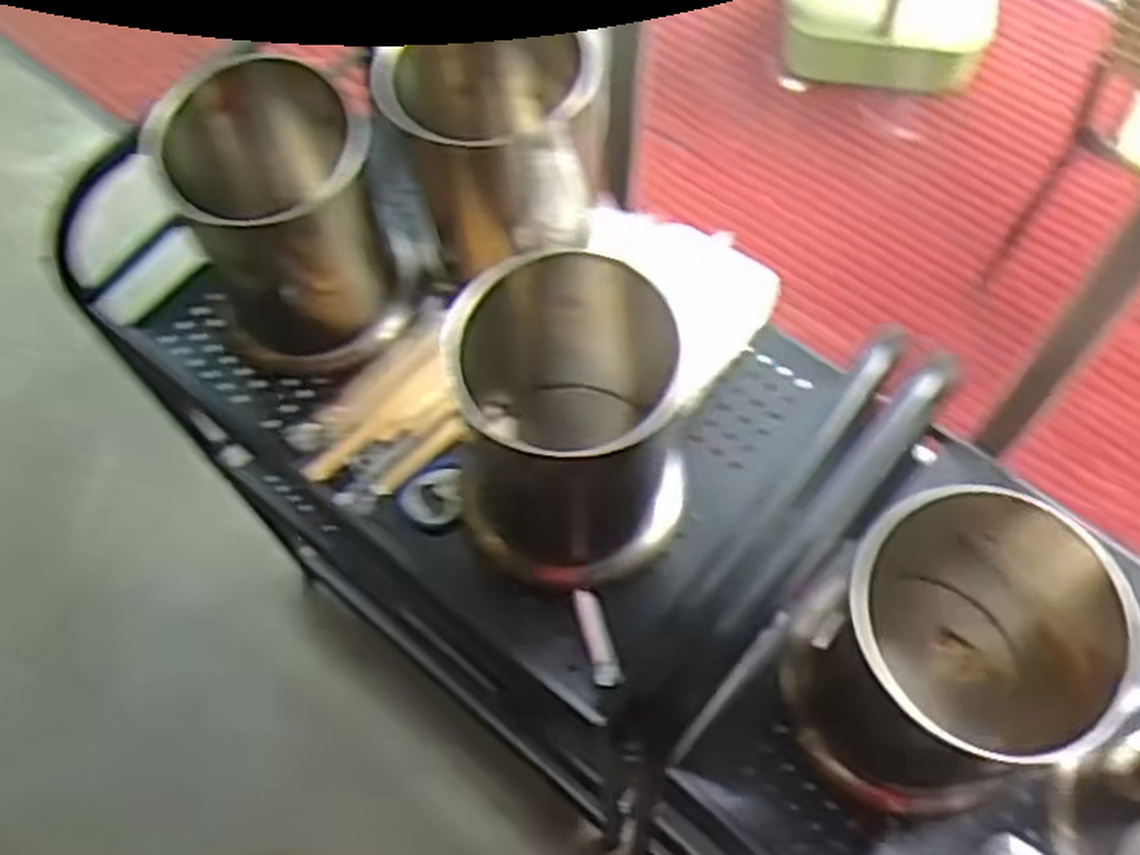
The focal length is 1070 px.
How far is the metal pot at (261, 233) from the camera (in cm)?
74.5
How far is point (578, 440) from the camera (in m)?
0.577
